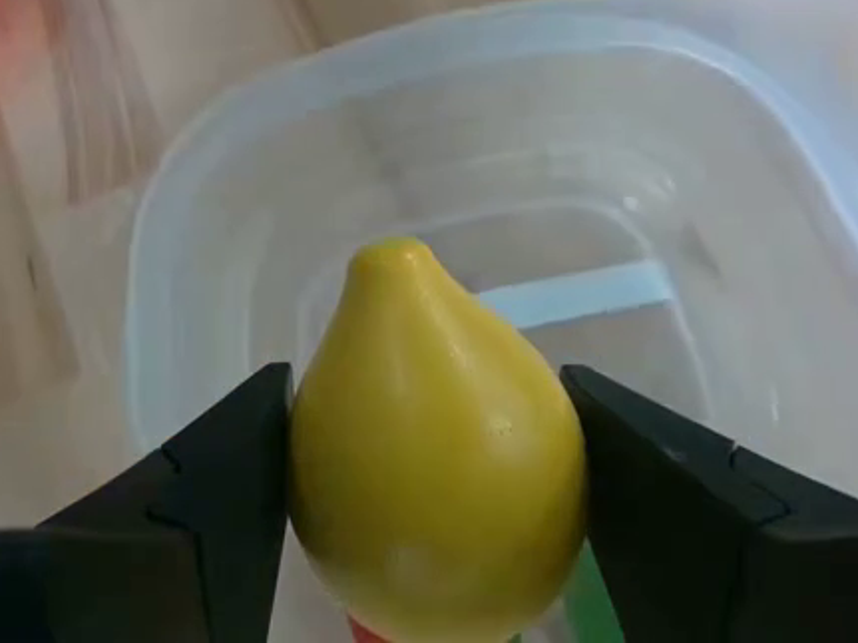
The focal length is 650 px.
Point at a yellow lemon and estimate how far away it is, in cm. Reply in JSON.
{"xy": [432, 454], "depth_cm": 7.9}
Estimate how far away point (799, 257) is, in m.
0.183
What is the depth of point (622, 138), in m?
0.189
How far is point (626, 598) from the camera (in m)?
0.085
